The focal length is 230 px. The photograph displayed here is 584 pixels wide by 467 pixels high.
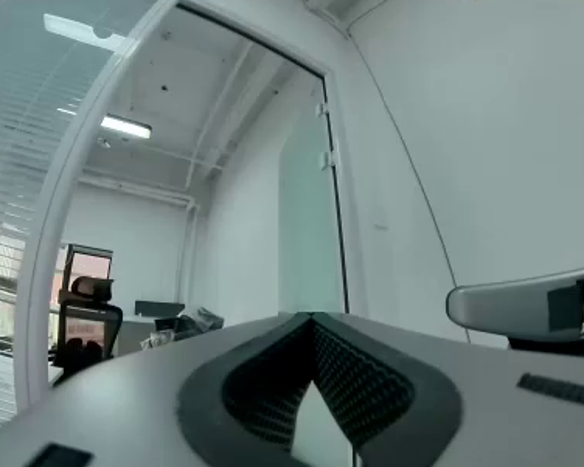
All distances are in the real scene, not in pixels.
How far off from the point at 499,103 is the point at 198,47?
2968 mm

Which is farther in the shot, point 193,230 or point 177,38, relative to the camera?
point 193,230

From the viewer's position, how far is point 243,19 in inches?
36.77

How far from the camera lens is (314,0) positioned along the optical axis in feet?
4.27

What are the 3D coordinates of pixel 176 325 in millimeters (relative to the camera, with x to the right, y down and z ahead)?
(-1241, 1005, 2379)

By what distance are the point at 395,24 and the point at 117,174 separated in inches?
179.35

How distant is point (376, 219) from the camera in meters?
1.09

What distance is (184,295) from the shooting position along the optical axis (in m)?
4.08

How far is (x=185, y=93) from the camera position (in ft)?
9.26

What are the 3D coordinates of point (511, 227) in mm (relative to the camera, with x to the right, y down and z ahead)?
(774, 3, 637)

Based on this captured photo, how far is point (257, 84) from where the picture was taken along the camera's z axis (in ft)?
8.10

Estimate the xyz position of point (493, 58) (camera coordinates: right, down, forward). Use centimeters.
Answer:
(89.4, -75.7, 64.8)

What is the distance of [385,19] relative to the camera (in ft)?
3.94

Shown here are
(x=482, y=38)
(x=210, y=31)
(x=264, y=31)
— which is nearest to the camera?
(x=482, y=38)

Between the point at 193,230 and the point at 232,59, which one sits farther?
the point at 193,230

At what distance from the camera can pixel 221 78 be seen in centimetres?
258.8

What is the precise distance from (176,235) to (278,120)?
3031 mm

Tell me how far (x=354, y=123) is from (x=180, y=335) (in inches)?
99.26

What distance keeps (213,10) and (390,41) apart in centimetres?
113.1

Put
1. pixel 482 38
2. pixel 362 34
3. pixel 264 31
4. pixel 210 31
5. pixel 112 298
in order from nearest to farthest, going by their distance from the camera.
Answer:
pixel 482 38, pixel 264 31, pixel 362 34, pixel 210 31, pixel 112 298

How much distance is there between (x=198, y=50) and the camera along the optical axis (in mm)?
2184

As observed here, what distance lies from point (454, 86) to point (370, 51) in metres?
0.82

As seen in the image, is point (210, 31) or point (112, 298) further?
point (112, 298)
